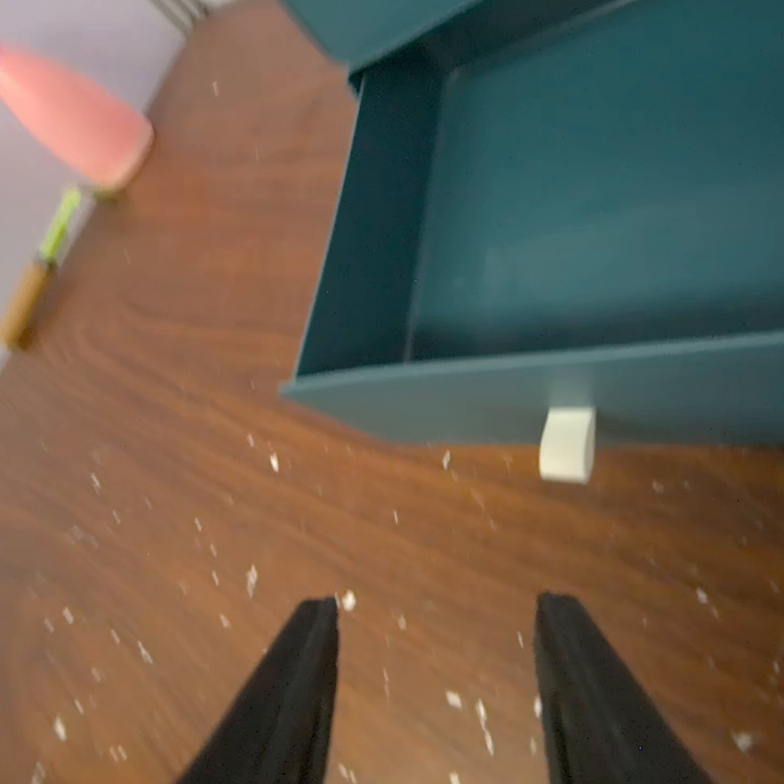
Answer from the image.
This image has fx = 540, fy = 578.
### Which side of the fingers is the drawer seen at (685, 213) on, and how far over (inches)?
I'd say 3.7in right.

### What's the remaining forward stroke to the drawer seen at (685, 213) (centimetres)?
Still 12.2cm.

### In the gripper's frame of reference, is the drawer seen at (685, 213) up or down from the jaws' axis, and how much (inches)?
Go 1.4in up.

